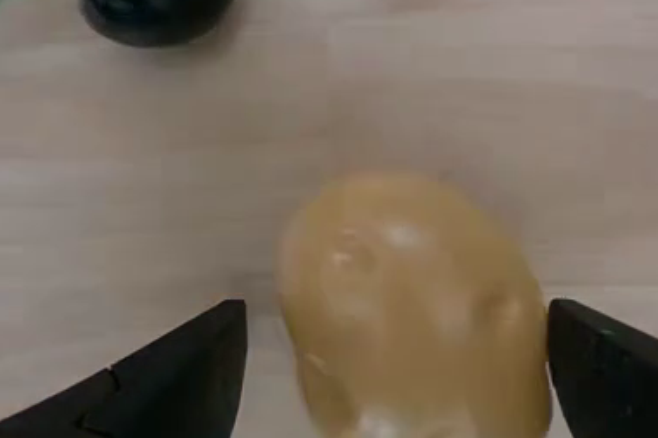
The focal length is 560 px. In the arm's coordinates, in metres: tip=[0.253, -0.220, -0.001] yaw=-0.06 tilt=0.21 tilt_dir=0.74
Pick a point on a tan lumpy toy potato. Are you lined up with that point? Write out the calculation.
Tan lumpy toy potato: at (414, 340)
Going straight down, the gripper lands at: (384, 320)
Gap right in the image ~ -0.001 m
Gap up in the image ~ 0.008 m (as if seen from straight overhead; perspective puts the point's pixel below the landing spot)
Image right, in the arm's axes = (cos(yaw), sin(yaw)) = (cos(-0.06), sin(-0.06)) = (0.998, -0.060)
Image up, in the arm's axes = (-sin(yaw), cos(yaw)) = (0.060, 0.998)
Move = gap right * image right + gap up * image up = -0.001 * (0.998, -0.060) + 0.008 * (0.060, 0.998) = (-0.001, 0.008) m
Target = tip + move = (0.253, -0.220) + (-0.001, 0.008) = (0.252, -0.212) m
Distance to move = sqrt((-0.001)**2 + 0.008**2) = 0.008 m
Lined up (within 0.02 m)? 0.008 < 0.02, so yes
